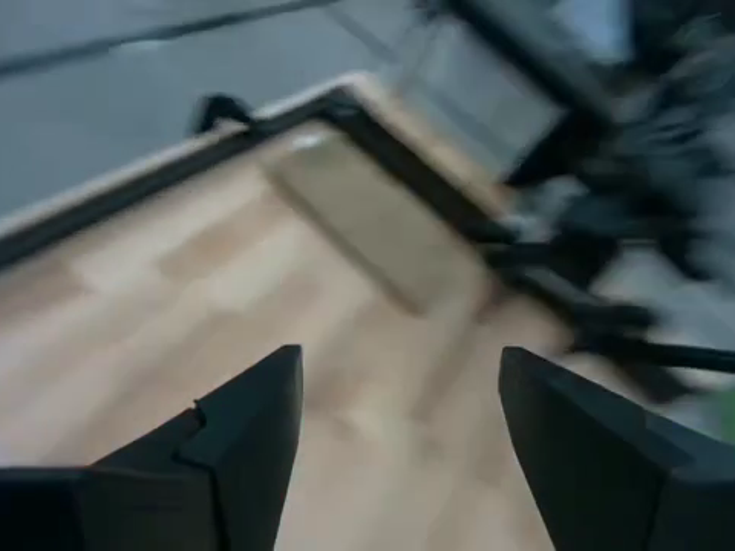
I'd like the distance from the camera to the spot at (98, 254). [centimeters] 41 centimeters
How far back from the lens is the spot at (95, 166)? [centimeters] 153 centimeters
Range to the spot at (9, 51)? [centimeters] 166 centimeters
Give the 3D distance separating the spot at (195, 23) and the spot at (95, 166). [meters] 1.07 meters
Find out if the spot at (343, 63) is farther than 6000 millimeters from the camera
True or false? false
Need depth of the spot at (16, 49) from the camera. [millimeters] 1677 millimeters
